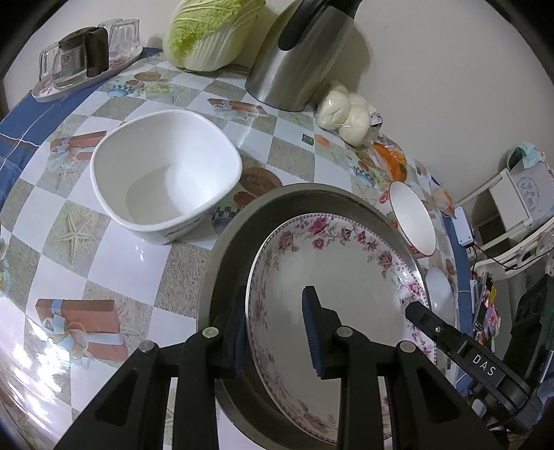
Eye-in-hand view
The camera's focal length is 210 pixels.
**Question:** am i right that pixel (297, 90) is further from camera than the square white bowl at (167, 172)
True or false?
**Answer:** True

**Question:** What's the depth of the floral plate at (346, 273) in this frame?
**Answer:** Somewhere near 17.9 centimeters.

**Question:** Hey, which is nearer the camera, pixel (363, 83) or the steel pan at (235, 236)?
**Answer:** I'd say the steel pan at (235, 236).

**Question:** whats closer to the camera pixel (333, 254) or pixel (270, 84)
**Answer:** Should be pixel (333, 254).

